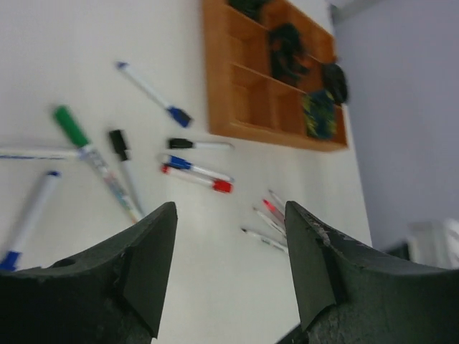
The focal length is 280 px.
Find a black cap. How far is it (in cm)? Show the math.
Pixel: (118, 143)
Endpoints: (114, 130), (124, 160)
Apparent span = sqrt((124 - 114)^2 + (160 - 130)^2) = 32 px
Actual span: about 3.2 cm
Distance from the camera = focal length * actual span / apparent span = 280 * 3.2 / 32 = 28.0 cm
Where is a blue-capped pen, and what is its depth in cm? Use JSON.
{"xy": [171, 160], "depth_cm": 32.7}
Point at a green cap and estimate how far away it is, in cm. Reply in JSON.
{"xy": [62, 116], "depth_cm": 25.6}
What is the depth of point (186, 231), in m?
0.340
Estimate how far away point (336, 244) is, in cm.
8.7
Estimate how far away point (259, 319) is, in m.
0.401
